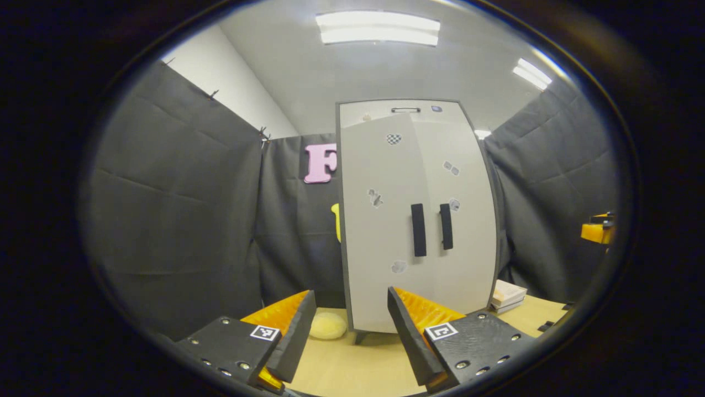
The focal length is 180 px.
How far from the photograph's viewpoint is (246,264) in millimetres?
809

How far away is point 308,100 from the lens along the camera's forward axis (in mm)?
2379

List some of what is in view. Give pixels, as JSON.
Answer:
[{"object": "light wooden table", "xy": [357, 370]}]

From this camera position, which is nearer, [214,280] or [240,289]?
[214,280]

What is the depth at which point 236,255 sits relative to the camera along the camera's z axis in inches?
29.87

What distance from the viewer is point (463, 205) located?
0.449 metres

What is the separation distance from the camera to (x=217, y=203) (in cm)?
71.6

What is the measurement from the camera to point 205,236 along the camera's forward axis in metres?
0.592

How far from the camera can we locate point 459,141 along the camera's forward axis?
49.5 centimetres

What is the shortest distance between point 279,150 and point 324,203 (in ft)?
2.024

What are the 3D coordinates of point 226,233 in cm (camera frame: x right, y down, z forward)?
(-66.0, 20.5, 74.0)

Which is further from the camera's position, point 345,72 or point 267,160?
point 345,72

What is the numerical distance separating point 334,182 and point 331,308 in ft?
3.013

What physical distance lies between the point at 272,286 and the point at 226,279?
12.96 inches

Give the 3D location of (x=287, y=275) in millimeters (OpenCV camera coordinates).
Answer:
(-394, 524, 917)

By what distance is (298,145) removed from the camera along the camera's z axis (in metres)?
1.242

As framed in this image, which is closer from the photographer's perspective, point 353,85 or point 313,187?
point 313,187

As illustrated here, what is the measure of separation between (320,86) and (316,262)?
2591mm
